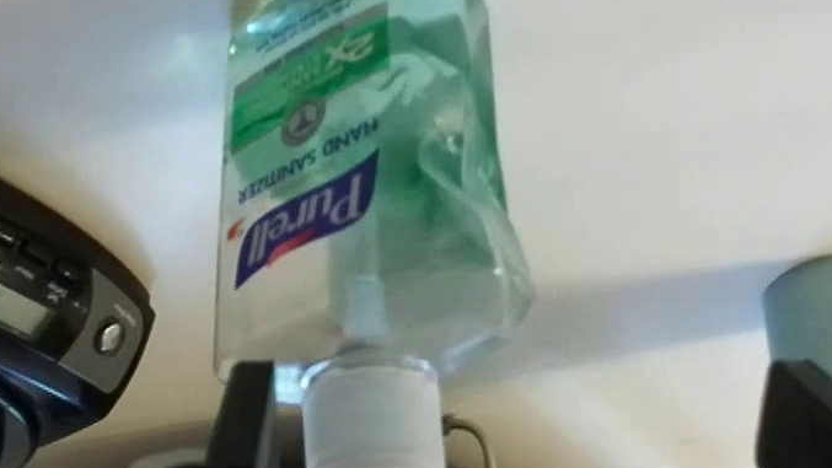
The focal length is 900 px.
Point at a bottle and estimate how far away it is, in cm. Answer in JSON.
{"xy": [375, 276], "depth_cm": 17.5}
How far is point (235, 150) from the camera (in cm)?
21.0
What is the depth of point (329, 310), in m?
0.176
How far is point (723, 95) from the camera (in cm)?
27.3
